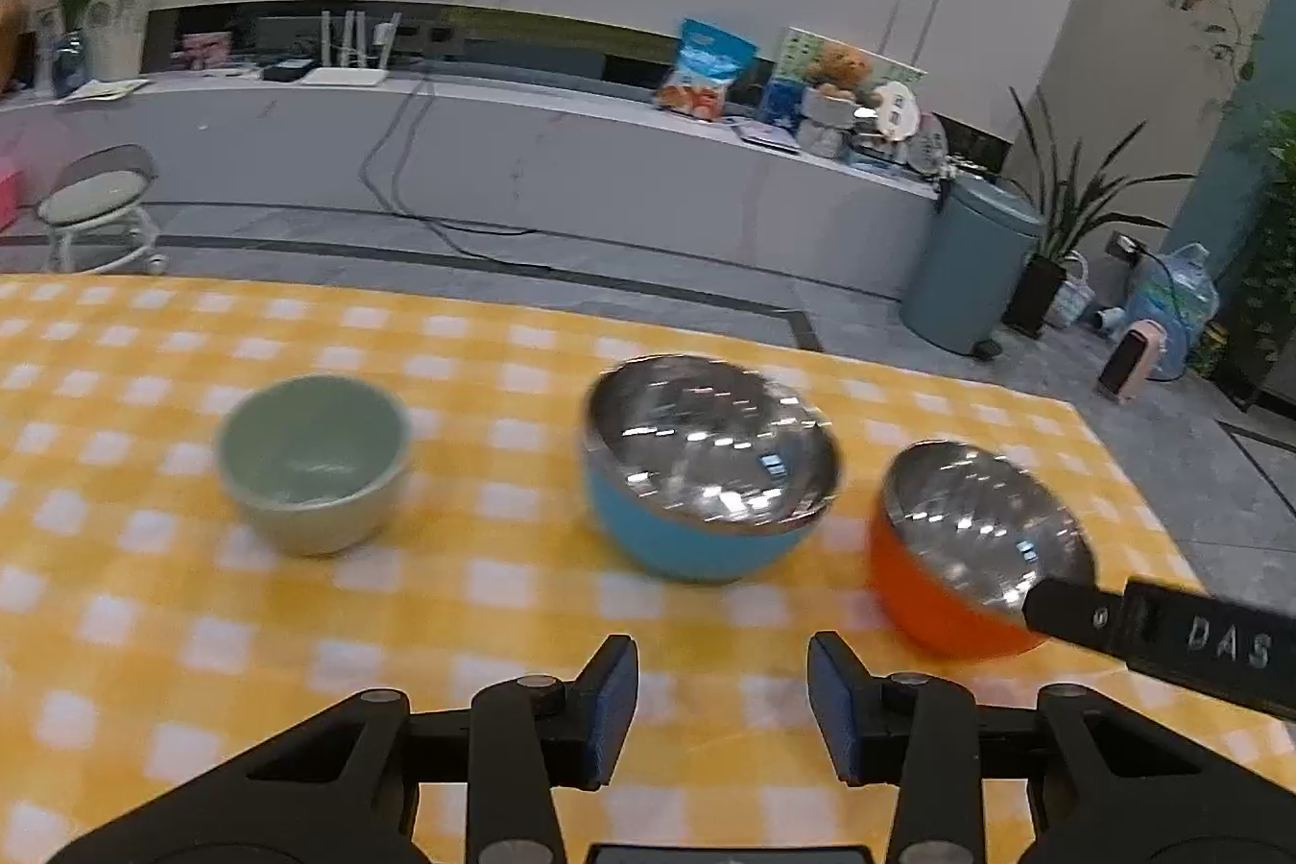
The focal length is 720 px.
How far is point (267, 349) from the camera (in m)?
0.403
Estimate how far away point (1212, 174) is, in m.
1.935
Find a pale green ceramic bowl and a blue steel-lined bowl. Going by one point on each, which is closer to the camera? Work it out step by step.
Pale green ceramic bowl: at (315, 475), depth ≈ 32.2 cm
Blue steel-lined bowl: at (708, 468), depth ≈ 37.4 cm
Compare the depths: 32.2 < 37.4
Closer to the camera: pale green ceramic bowl
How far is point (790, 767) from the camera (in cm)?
29.4
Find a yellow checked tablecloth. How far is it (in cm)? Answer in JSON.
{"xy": [150, 608], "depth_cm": 24.7}
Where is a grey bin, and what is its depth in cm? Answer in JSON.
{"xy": [975, 262], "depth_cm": 157.6}
